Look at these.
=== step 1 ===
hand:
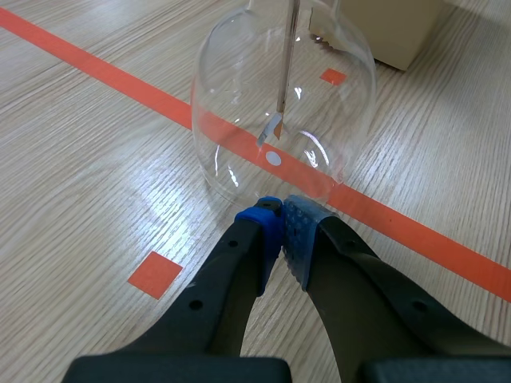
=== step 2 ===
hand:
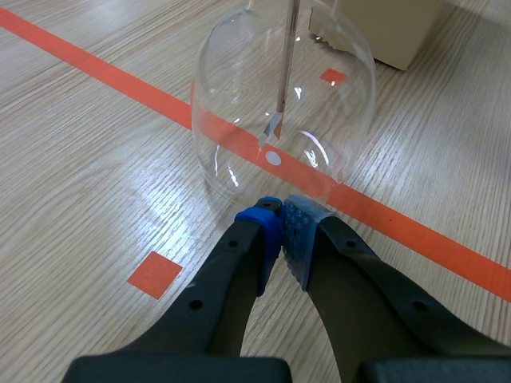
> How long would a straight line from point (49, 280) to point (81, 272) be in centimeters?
1.5
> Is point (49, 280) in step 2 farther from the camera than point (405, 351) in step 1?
yep
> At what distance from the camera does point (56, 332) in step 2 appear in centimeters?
14.2
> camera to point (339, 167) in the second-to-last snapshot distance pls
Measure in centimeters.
20.4
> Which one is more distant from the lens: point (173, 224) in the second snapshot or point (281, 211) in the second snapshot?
point (173, 224) in the second snapshot
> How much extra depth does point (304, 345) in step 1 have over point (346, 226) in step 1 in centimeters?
3.1
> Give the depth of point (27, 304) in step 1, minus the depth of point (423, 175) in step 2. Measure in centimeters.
-6.2
